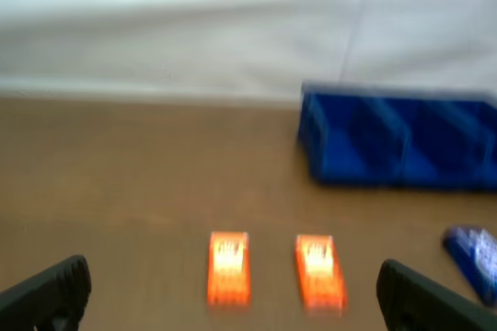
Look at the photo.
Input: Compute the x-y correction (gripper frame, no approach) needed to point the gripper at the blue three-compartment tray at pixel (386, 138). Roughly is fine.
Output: Right 184 mm, then down 63 mm
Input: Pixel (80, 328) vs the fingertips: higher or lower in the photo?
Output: Lower
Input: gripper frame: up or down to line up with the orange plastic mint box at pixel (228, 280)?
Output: Down
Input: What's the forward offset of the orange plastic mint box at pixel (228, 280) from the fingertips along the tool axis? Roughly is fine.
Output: ~114 mm
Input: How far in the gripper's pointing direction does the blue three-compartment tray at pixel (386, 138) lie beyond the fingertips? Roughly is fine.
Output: ~297 mm
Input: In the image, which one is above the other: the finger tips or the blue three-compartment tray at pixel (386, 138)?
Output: The blue three-compartment tray at pixel (386, 138)
